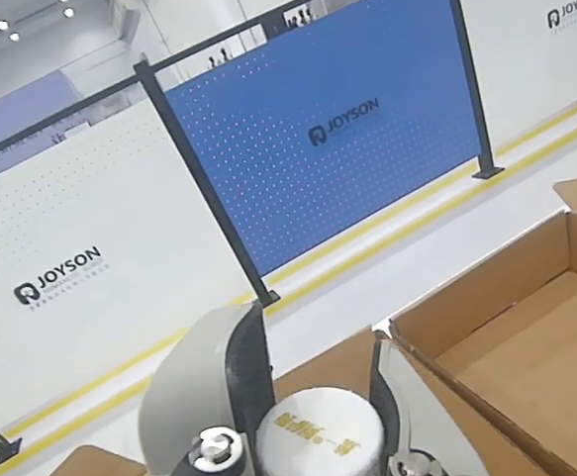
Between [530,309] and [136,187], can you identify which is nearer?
[530,309]

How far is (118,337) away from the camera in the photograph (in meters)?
2.326

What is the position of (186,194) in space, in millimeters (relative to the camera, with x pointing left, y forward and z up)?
(460, 2271, 189)

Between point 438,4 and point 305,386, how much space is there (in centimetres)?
246.3

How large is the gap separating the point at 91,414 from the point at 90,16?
4.068m

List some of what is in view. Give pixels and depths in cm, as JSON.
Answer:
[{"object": "white cap", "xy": [320, 447], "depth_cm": 10.6}]

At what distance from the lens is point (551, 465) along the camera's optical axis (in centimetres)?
23.5

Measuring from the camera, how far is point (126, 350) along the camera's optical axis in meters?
2.361

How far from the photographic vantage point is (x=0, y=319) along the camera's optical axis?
2.113m

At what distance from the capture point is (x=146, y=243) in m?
2.263

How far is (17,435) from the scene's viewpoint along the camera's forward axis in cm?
228.8

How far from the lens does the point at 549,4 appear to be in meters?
2.606

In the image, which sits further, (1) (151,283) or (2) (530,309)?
(1) (151,283)

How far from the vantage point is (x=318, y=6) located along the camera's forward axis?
2.707 metres

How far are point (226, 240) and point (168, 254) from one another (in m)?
0.281

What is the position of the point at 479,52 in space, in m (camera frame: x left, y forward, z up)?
(-0.964, 2.555, 0.925)

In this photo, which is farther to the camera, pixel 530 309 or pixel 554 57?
pixel 554 57

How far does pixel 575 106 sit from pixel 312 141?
1736 mm
